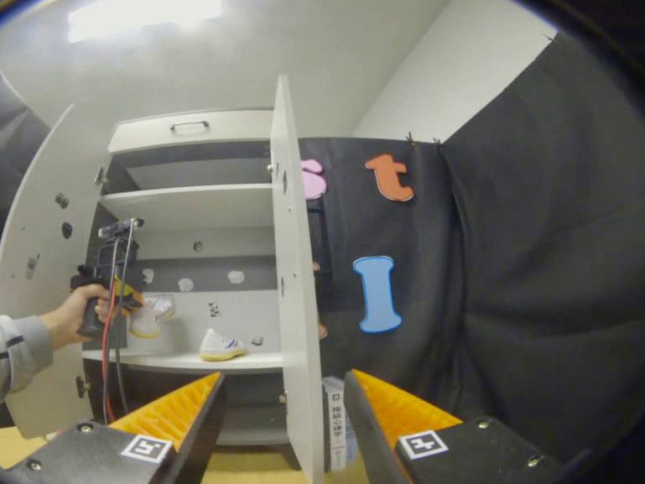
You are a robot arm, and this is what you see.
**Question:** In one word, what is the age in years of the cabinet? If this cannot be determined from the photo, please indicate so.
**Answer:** Unknown

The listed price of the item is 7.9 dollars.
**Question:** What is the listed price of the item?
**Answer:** 7.9 dollars

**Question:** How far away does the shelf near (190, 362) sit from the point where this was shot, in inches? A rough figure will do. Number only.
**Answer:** 17

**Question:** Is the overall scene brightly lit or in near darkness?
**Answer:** Brightly lit

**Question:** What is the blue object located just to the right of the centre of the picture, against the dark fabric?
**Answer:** It is a blue letter-shaped cutout resembling a capital I.

